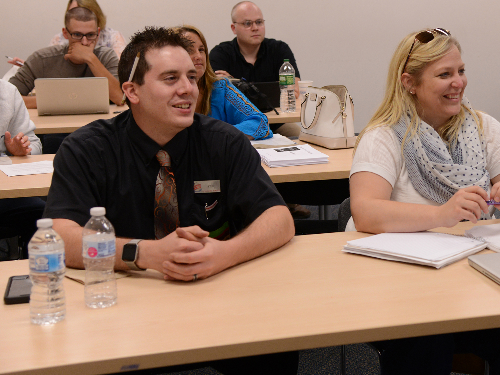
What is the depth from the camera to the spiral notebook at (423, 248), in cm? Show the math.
Opposite edges: (343, 250), (486, 243)
Actual size across the line of sight ~ 36.2 cm
Size in pixels = sqrt((486 - 343)**2 + (250 - 243)**2) = 143 px
Focal length ~ 550 px
Distance from the camera = focal length * actual size / size in pixels = 550 * 36.2 / 143 = 139.2 cm
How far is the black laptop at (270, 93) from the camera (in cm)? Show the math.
Opposite edges: (262, 82), (262, 109)
Actual size across the line of sight ~ 18.4 cm
Size in pixels = 109 - 82 = 27 px
Distance from the camera = focal length * actual size / size in pixels = 550 * 18.4 / 27 = 374.8 cm
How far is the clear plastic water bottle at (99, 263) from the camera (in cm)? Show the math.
Opposite edges: (97, 206), (100, 307)
Actual size across the line of sight ~ 21.3 cm
Size in pixels = sqrt((100 - 97)**2 + (307 - 206)**2) = 101 px
Distance from the camera = focal length * actual size / size in pixels = 550 * 21.3 / 101 = 116.0 cm
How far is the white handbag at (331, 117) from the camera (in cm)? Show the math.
Opposite edges: (329, 85), (329, 148)
Actual size across the line of sight ~ 29.9 cm
Size in pixels = 148 - 85 = 63 px
Distance from the camera = focal length * actual size / size in pixels = 550 * 29.9 / 63 = 261.0 cm
